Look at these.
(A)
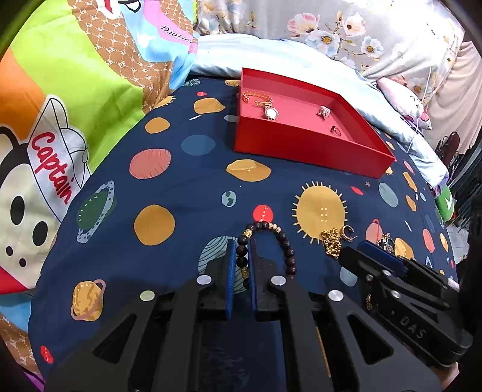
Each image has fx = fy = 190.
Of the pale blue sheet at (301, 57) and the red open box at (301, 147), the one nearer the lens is the red open box.
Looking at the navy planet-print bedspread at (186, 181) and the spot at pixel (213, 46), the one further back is the spot at pixel (213, 46).
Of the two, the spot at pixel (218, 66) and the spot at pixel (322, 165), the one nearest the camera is the spot at pixel (322, 165).
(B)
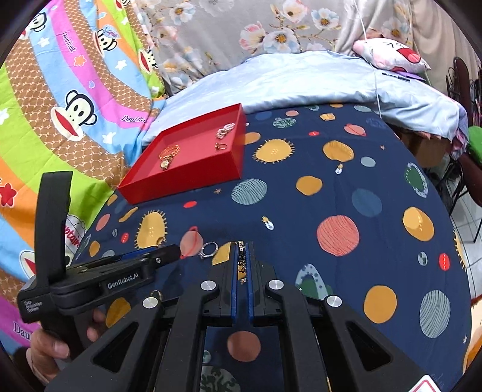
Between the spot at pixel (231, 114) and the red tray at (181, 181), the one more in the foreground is the red tray at (181, 181).
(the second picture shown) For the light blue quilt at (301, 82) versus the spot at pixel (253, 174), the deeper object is the light blue quilt at (301, 82).
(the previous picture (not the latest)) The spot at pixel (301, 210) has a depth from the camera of 180 mm.
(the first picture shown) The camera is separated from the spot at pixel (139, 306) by 55 mm.
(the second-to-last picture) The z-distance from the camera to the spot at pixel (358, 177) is 238 mm.
